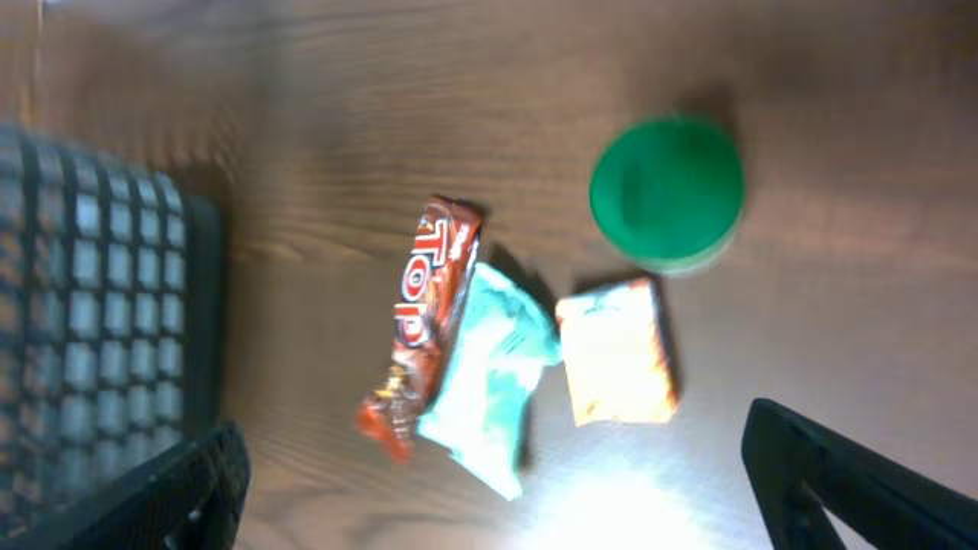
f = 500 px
Considering the red TOP candy bar and the teal packet, which is farther from the gripper's fingertip position? The red TOP candy bar.
As seen in the picture, which way should the gripper move horizontally to close the gap between itself and the small orange box at pixel (615, 352)? Right.
If the gripper were moved 70 mm forward, would its fingertips pass beyond the small orange box at pixel (615, 352)? No.
